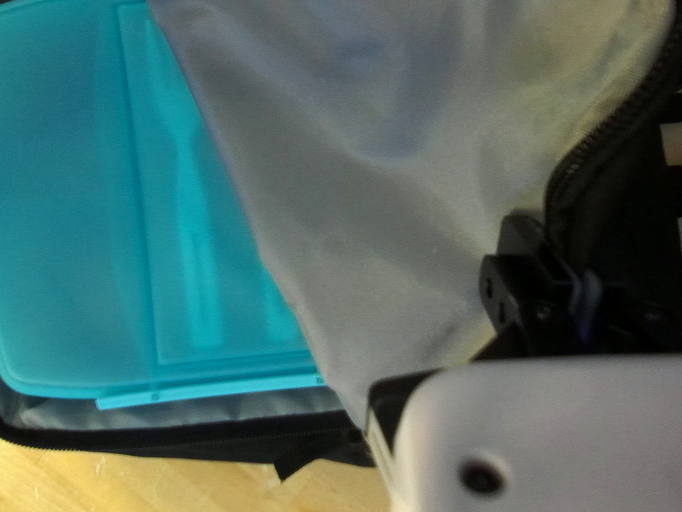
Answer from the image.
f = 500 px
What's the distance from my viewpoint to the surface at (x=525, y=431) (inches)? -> 2.8 in
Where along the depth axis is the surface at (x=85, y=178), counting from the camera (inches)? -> 9.4 in
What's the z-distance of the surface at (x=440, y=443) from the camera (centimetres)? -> 7.1 cm
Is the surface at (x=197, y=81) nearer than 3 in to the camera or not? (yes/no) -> no
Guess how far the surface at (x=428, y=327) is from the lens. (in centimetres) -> 18.2 cm
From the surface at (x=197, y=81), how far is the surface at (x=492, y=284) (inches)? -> 5.6 in
